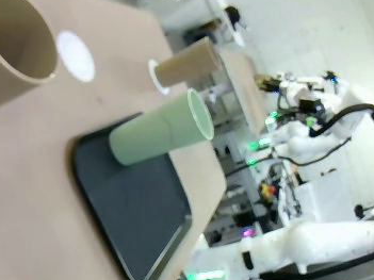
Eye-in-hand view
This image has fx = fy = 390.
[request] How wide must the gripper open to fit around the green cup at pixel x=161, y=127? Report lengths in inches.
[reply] About 2.8 inches
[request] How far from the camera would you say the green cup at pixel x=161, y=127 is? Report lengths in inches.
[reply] About 23.2 inches
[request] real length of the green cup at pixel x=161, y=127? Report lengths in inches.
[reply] About 6.8 inches
